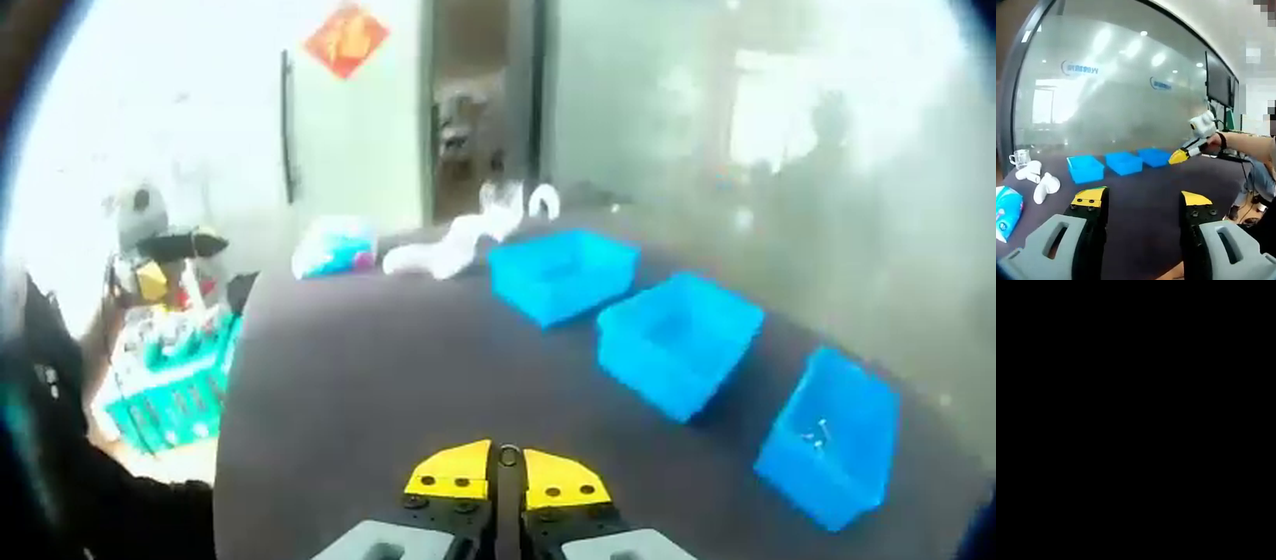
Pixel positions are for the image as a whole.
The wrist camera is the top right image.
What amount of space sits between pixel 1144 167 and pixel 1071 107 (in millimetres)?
515

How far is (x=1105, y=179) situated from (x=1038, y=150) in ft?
1.536

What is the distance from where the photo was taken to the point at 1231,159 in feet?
2.067

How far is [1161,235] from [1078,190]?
10.56 inches

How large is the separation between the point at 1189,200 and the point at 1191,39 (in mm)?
1769

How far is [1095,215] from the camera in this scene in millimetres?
70

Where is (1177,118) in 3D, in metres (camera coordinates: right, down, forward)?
(0.370, -0.198, 1.099)

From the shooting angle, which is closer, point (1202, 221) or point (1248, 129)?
point (1202, 221)

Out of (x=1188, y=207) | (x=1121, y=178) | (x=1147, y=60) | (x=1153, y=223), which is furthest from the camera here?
(x=1147, y=60)

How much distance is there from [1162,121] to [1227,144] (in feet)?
2.278

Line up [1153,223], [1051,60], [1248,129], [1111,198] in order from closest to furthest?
[1153,223] → [1111,198] → [1051,60] → [1248,129]

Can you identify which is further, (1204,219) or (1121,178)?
(1121,178)

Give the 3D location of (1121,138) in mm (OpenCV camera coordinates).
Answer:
(-93, -14, 839)

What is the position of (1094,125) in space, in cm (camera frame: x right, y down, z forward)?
(-24.6, -8.2, 73.0)

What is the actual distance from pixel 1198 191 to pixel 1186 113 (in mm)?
973

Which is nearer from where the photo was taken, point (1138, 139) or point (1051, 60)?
point (1051, 60)

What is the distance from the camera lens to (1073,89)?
622mm

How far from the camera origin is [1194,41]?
114.1cm

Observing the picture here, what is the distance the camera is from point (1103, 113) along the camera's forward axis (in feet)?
2.445

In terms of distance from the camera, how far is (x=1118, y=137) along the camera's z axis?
82.6cm

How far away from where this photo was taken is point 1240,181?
0.354 m

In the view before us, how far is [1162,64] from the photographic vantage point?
0.924 metres

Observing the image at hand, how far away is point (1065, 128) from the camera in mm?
638
